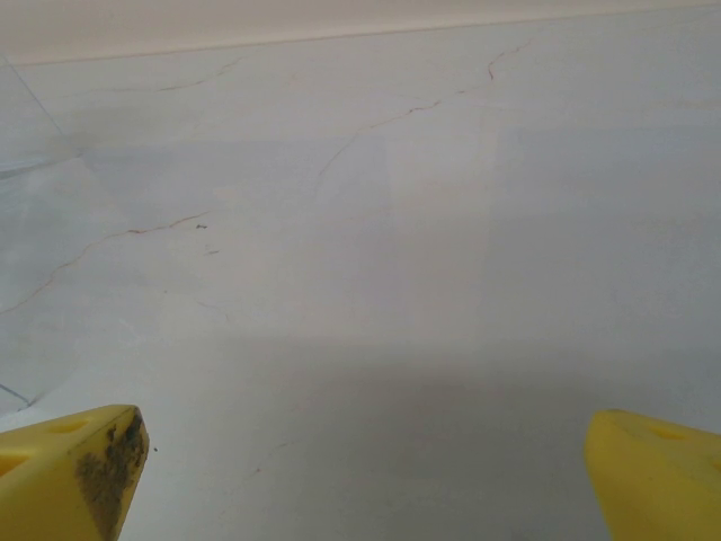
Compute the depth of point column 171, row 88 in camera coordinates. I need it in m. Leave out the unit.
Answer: 0.370
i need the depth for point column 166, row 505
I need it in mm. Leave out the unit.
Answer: 159
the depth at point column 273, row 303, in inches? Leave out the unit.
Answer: 8.3
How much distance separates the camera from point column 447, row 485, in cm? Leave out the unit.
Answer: 15.1
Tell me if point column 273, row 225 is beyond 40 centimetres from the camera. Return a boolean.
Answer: false
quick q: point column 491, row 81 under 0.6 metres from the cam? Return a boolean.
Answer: true
